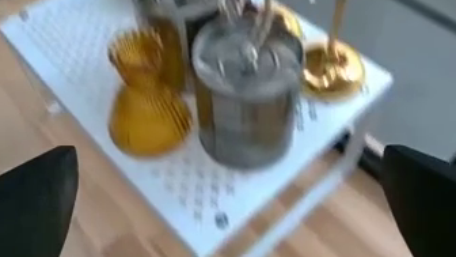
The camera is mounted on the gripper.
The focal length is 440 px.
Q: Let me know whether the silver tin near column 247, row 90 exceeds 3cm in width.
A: yes
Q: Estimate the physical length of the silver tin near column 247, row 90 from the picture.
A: roughly 11.0cm
